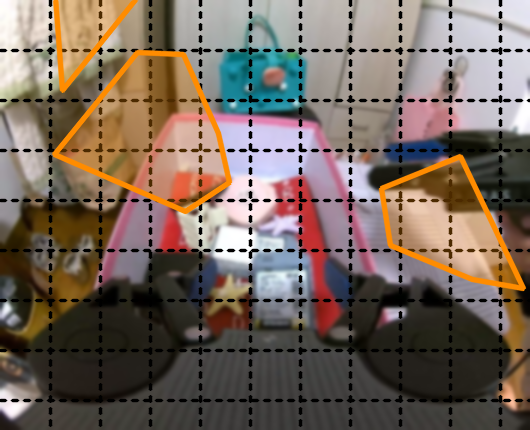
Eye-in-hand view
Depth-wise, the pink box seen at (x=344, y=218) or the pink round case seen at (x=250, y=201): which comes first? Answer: pink box
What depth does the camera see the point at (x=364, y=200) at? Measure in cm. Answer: 39.7
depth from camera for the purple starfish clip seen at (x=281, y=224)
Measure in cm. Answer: 29.0
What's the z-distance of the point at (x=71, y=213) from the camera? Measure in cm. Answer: 105.9
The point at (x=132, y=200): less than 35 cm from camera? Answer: Yep
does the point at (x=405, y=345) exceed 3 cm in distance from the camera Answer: Yep
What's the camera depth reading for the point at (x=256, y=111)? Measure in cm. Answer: 85.1
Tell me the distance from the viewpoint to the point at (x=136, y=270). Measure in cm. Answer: 21.0
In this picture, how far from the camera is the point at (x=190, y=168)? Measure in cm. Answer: 36.8
